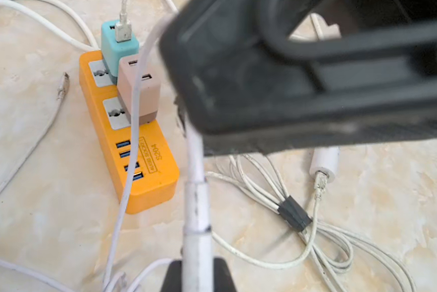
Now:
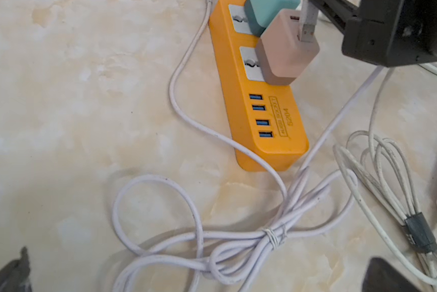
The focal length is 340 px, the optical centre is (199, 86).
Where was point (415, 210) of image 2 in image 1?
[284, 196]
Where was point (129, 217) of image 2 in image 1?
out of view
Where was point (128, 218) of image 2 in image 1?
out of view
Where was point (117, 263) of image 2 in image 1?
out of view
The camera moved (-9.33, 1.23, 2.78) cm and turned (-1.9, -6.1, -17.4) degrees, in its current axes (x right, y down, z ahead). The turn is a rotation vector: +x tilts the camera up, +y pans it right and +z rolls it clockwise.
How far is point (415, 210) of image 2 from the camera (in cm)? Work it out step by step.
Same point in image 1: (284, 196)
Lens distortion: small, but non-square pixels can throw off triangulation
Depth by eye ≈ 28.7 cm
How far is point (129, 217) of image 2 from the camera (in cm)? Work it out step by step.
Same point in image 1: out of view, so can't triangulate
Depth by eye ≈ 22.1 cm
